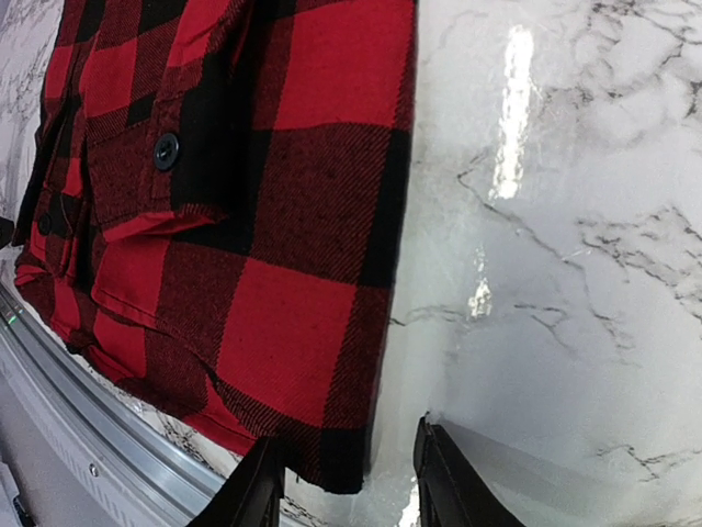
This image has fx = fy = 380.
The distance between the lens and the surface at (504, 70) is three inches.
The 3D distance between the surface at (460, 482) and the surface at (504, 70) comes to four inches.
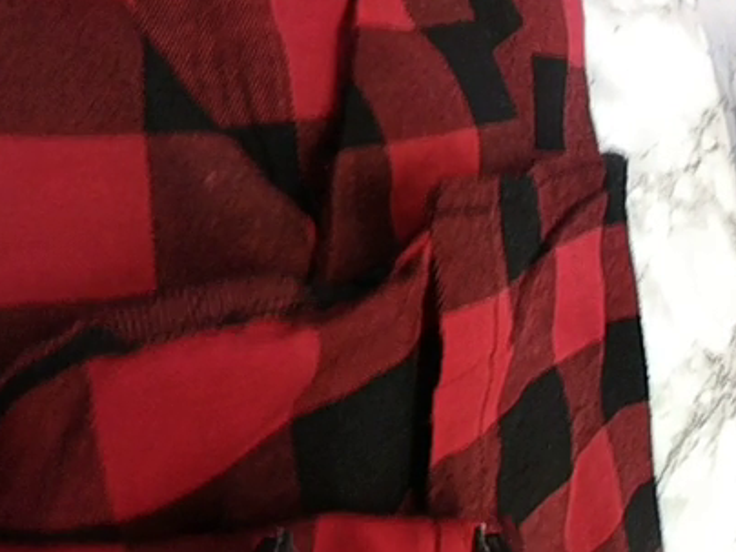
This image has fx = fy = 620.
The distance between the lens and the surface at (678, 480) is twelve inches.
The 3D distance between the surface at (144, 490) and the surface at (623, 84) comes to eleven inches.
